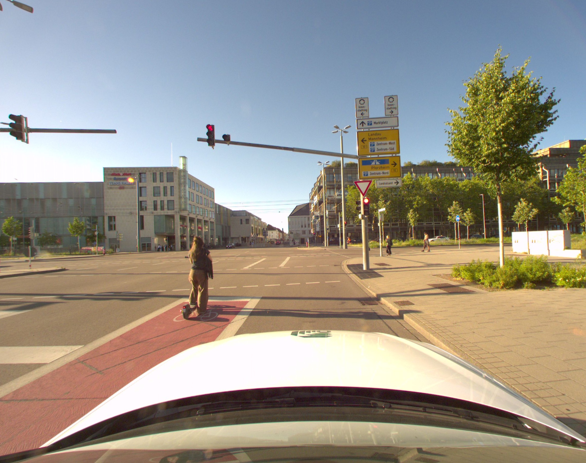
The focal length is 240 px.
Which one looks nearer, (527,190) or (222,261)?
(222,261)

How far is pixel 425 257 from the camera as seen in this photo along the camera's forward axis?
1502 cm

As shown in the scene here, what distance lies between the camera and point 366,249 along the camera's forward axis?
1061 inches

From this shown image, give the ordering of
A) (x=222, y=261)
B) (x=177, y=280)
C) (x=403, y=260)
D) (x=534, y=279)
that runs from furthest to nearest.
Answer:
(x=222, y=261)
(x=403, y=260)
(x=177, y=280)
(x=534, y=279)

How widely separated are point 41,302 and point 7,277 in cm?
814

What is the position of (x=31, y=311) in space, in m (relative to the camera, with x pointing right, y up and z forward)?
(-5.74, -1.76, 5.75)

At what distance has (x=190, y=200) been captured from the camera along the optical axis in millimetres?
71306

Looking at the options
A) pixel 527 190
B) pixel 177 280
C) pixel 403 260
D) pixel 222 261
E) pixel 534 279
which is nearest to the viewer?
pixel 534 279

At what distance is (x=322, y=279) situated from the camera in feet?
28.8

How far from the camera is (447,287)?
20.6 feet

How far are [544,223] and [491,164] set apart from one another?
289 feet

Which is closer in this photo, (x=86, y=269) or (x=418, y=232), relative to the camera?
(x=86, y=269)

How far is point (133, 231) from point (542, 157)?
7330cm

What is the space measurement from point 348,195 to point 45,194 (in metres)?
73.5

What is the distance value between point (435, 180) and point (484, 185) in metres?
56.3

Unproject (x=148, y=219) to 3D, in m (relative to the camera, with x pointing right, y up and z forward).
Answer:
(-35.73, 2.80, 63.55)

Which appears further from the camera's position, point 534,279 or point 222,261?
point 222,261

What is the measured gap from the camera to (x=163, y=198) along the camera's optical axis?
209 feet

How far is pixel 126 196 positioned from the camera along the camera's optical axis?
63.6 metres

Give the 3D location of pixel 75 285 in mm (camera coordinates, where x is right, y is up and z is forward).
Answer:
(-7511, -1879, 8968)

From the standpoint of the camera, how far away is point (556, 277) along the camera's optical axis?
18.6 ft

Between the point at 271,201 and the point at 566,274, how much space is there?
30.9 metres

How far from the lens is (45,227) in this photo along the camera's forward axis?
2486 inches
